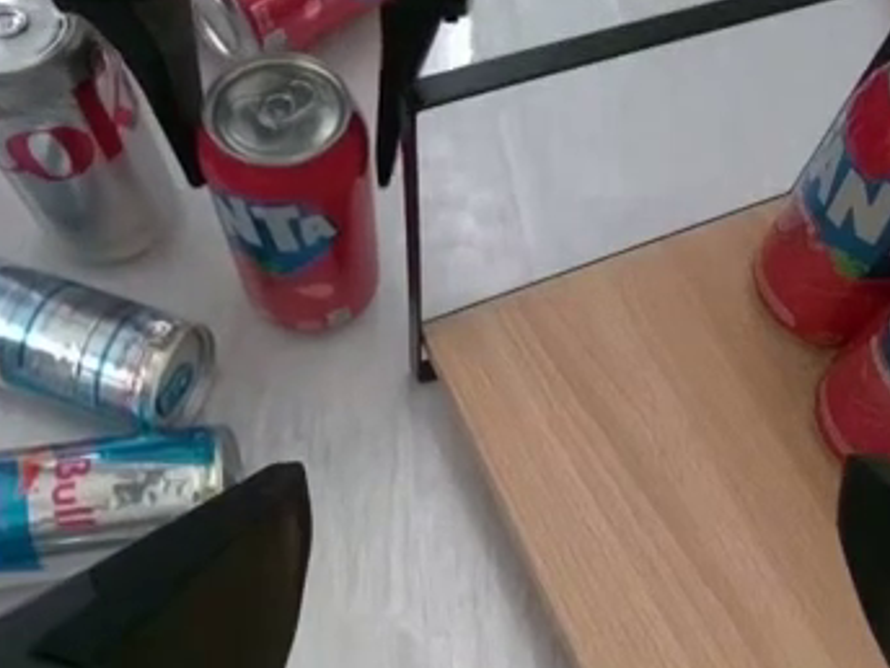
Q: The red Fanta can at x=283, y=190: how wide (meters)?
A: The red Fanta can at x=283, y=190: about 0.060 m.
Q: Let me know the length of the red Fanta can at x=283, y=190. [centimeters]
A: Roughly 12.2 cm at its longest.
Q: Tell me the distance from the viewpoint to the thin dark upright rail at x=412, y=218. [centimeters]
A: 28.4 cm, roughly.
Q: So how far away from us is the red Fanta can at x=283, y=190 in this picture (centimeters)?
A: The red Fanta can at x=283, y=190 sits about 30.3 cm away.
